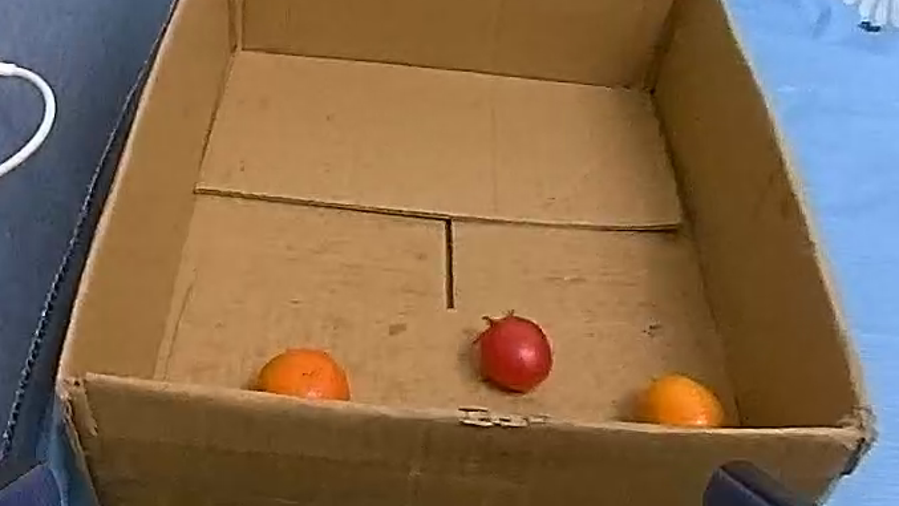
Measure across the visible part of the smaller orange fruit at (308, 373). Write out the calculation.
Actual size: about 3.5 cm
Edges: (260, 371), (346, 375)
Apparent size = sqrt((346 - 260)^2 + (375 - 371)^2) = 86 px
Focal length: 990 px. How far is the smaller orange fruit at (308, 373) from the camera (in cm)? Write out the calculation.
Depth = focal length * actual size / apparent size = 990 * 3.5 / 86 = 40.3 cm
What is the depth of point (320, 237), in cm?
50.3
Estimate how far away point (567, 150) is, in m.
0.564
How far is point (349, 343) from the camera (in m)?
0.454
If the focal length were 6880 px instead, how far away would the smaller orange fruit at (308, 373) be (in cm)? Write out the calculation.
Depth = focal length * actual size / apparent size = 6880 * 3.5 / 86 = 280.0 cm
